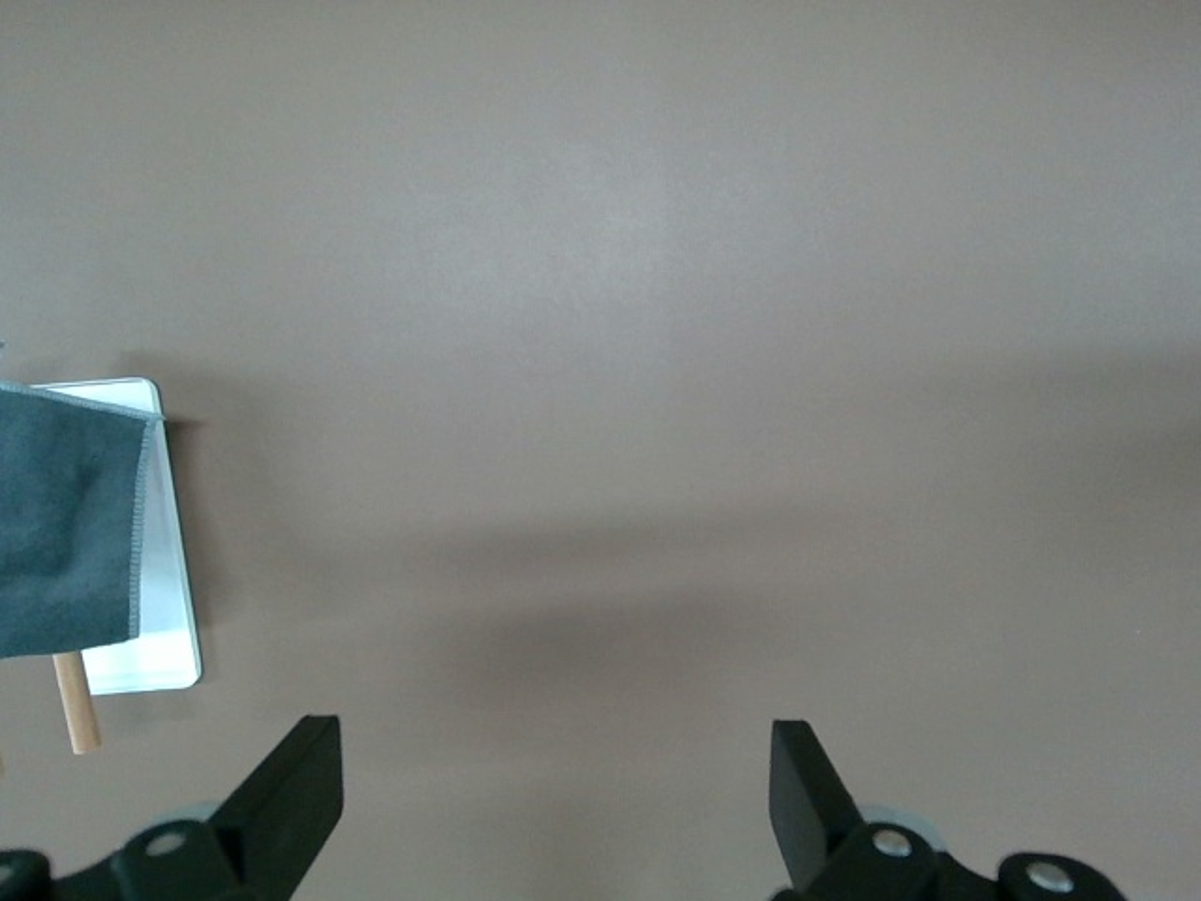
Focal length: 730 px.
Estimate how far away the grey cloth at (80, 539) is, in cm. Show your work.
Physical size: about 15.5 cm
Edge pixels: (80, 400), (80, 648)
Size in the image = 648 - 400 = 248 px
Depth = focal length * physical size / size in the image = 730 * 15.5 / 248 = 45.6 cm
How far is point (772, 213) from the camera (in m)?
0.527
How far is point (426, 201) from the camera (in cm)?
52.1
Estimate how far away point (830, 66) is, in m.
0.513
